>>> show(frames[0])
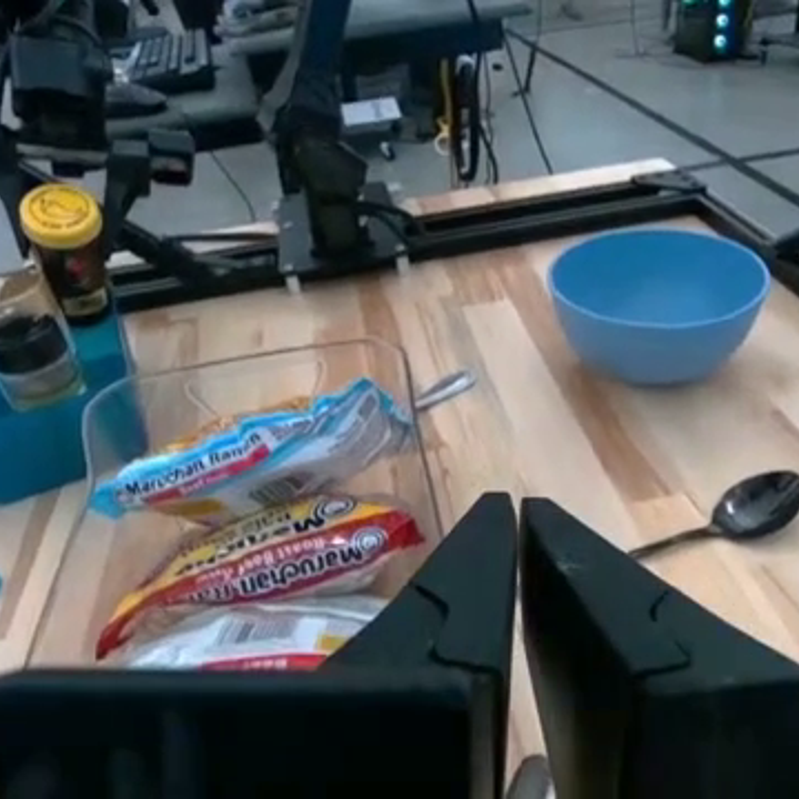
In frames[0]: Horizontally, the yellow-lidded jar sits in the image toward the left.
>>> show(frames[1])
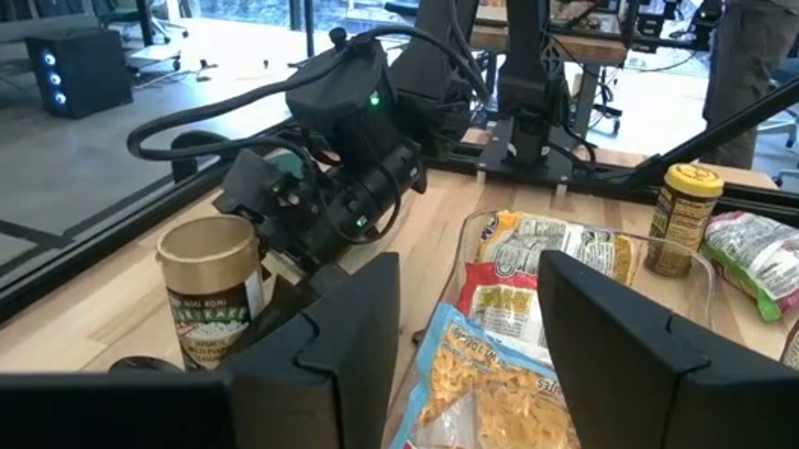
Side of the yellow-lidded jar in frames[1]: right.
